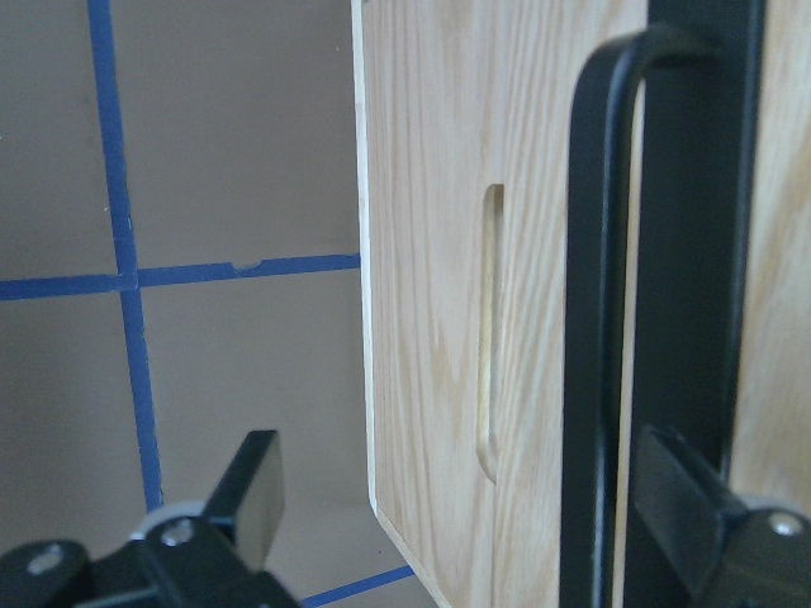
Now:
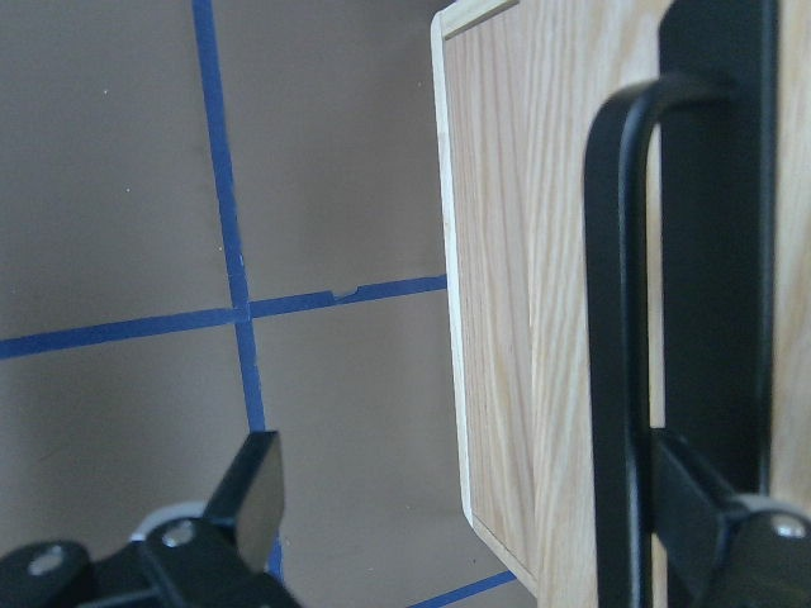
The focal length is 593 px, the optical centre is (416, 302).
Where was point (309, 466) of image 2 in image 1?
[202, 449]
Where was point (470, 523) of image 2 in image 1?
[375, 514]
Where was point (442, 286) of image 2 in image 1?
[354, 265]
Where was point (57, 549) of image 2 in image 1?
on the gripper
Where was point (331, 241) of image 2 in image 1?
[232, 209]
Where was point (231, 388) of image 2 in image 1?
[114, 361]
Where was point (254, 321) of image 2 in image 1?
[142, 290]
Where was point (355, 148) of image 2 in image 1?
[262, 112]
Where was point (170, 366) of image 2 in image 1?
[44, 334]
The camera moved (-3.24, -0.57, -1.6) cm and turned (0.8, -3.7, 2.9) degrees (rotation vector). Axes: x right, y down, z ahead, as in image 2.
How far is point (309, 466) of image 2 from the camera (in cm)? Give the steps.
Same point in image 1: (202, 449)
Lens distortion: small
Without the rotation = (202, 449) rotated by (-0.8, 3.7, -2.9) degrees = (251, 464)
Shift in x = 251 - 309 = -58 px
Pixels from centre = 251 - 416 = -165 px
Depth = (focal length · move right - pixels from centre · move ahead) / shift = (593 · (-3.24) - (-165) · (-1.6)) / (-58) = (-1921.32 - 264) / (-58) = -2185.32 / (-58) = 37.7 cm
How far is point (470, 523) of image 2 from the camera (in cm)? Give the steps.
Same point in image 1: (375, 514)
Lens distortion: small
Without the rotation = (375, 514) rotated by (-0.8, 3.7, -2.9) degrees = (424, 524)
Shift in x = 424 - 470 = -46 px
Pixels from centre = 424 - 416 = 8 px
Depth = (focal length · move right - pixels from centre · move ahead) / shift = (593 · (-3.24) - 8 · (-1.6)) / (-46) = (-1921.32 - (-12.8)) / (-46) = -1908.52 / (-46) = 41.5 cm
